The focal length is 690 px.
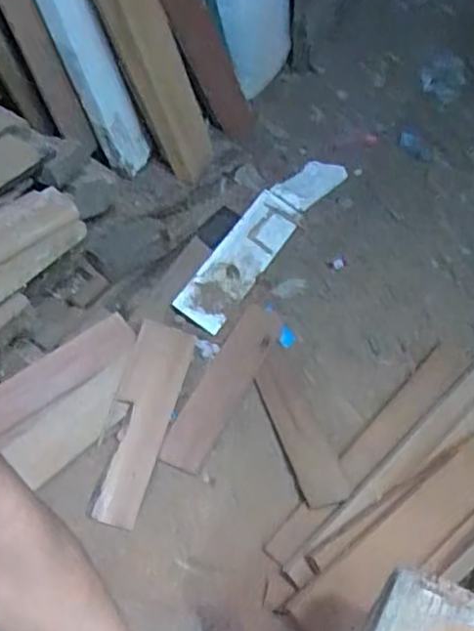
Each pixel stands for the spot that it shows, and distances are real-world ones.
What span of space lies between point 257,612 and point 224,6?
168.4 centimetres

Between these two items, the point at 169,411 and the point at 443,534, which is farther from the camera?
the point at 169,411

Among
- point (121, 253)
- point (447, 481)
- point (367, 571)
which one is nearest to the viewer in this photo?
point (367, 571)

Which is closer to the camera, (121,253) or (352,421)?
(352,421)

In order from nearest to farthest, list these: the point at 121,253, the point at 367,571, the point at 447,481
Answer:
the point at 367,571, the point at 447,481, the point at 121,253

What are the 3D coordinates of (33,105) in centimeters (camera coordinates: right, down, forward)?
(-47.6, -48.4, 165.9)

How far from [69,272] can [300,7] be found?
108.6cm

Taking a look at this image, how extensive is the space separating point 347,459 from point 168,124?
3.012 feet

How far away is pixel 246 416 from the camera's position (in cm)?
152.1

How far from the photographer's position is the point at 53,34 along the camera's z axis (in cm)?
159.5

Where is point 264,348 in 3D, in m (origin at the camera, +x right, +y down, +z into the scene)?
(0.065, 0.084, 1.644)

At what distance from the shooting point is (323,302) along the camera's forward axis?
1.73m

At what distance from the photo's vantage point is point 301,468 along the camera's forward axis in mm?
1426

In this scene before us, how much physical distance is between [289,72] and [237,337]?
1.00 metres

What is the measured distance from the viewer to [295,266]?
5.919ft

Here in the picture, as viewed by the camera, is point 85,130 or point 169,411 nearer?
point 169,411

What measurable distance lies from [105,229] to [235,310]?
367mm

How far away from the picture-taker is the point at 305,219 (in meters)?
1.89

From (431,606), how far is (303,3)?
72.65 inches

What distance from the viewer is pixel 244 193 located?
2010 mm

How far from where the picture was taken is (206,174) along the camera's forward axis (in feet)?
6.38

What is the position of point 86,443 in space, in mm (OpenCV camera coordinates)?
(-330, 285, 1472)

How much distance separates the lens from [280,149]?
207.0cm
